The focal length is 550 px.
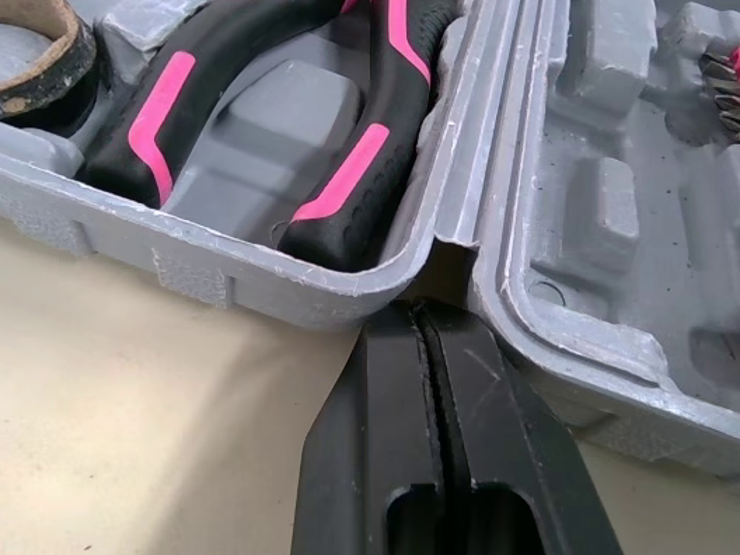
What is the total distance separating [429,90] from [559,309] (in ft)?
0.195

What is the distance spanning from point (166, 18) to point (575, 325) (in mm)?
101

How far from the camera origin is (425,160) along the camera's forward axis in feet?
0.340

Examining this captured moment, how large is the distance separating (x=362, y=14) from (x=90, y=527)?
129mm

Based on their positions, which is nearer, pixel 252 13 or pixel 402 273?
pixel 402 273

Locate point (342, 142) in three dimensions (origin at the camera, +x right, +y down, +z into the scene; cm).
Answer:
(-0.6, -2.8, 11.3)

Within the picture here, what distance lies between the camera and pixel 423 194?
95 mm

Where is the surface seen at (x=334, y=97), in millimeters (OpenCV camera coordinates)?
(-8, -39, 118)

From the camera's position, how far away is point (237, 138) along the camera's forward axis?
0.110 metres

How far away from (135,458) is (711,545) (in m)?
0.096

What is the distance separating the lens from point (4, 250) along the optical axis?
9.3cm

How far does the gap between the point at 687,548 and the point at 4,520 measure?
0.106 m

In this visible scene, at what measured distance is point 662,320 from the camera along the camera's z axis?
0.113m

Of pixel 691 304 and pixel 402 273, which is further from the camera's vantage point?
pixel 691 304

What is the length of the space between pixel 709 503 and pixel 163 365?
0.099 m

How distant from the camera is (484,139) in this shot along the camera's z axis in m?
0.107

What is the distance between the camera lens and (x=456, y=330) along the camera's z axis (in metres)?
0.083

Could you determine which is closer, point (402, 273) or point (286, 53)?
point (402, 273)

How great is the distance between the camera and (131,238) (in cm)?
8.5

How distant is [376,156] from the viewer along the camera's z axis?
0.322 feet

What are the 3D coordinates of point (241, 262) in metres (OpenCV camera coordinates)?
(-0.019, -0.002, 0.082)
